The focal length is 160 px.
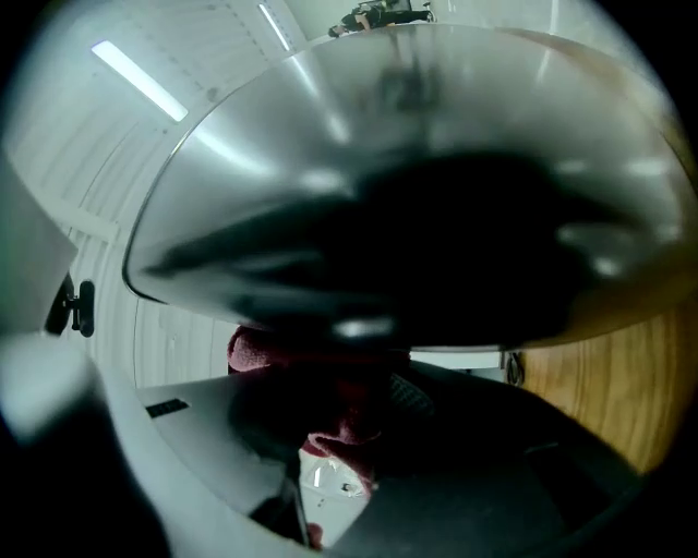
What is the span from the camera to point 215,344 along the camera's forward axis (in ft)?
4.237

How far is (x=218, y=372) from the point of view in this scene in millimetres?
1268

